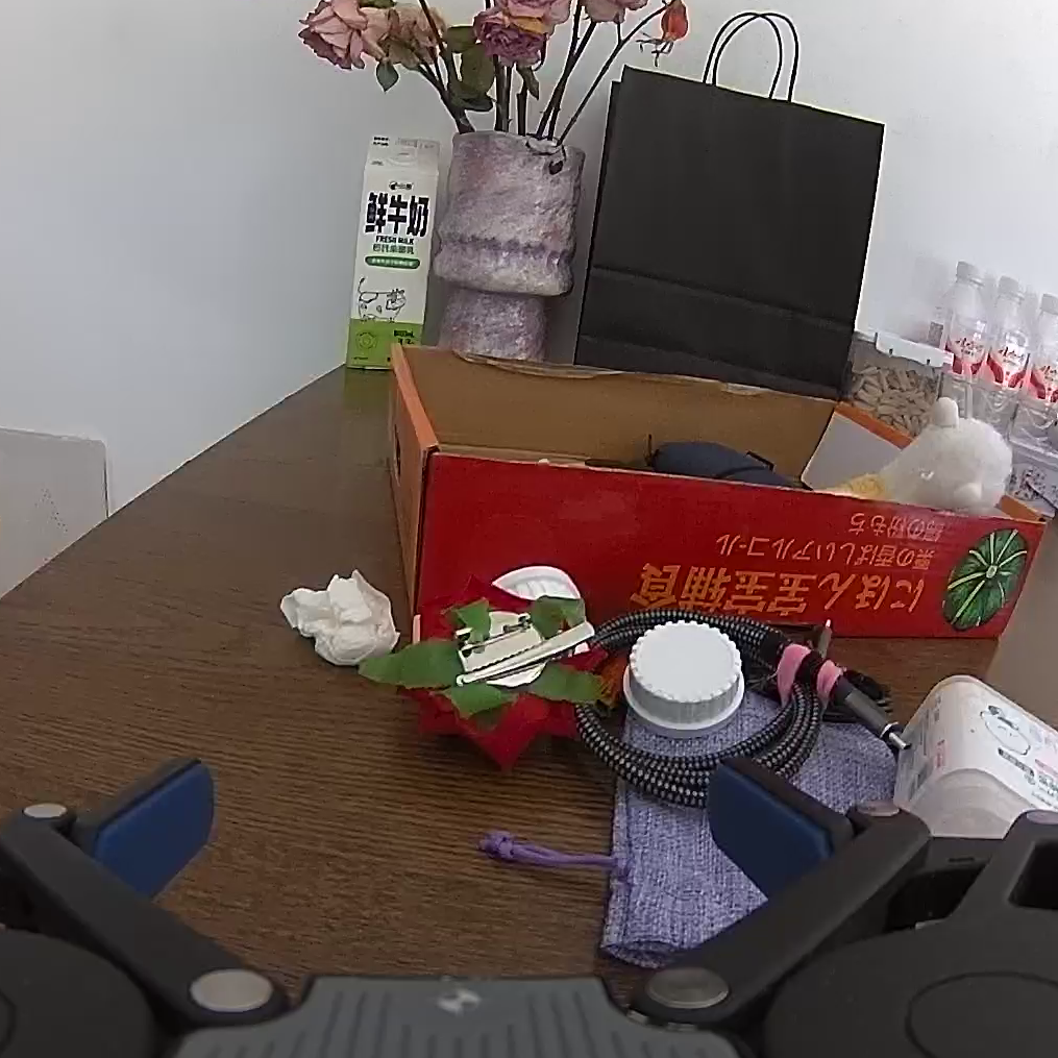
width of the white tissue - 3.4 centimetres
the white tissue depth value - 27.3 centimetres
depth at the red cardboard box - 27.4 centimetres
